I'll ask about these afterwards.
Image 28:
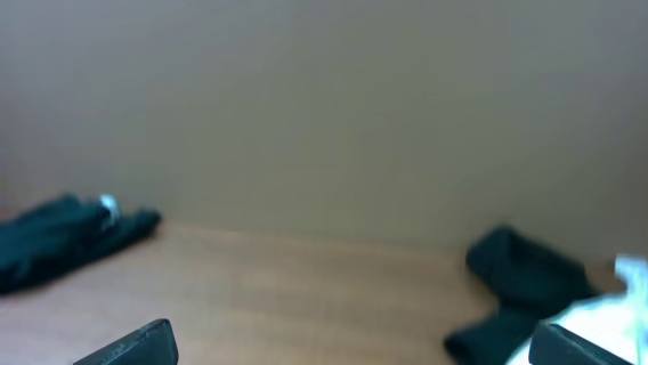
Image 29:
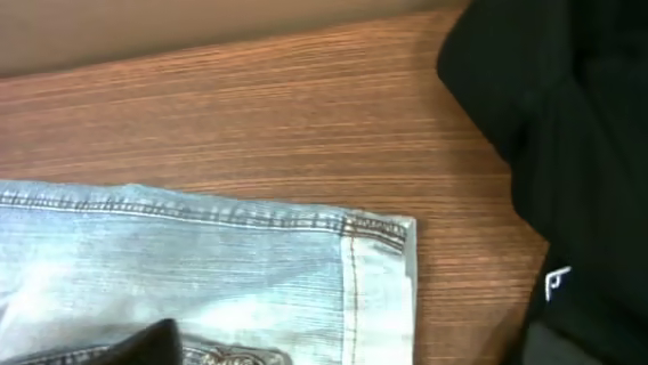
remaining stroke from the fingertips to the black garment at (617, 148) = 8 centimetres
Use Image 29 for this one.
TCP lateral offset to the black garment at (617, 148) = 11 centimetres right
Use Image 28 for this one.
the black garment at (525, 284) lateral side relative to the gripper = Right
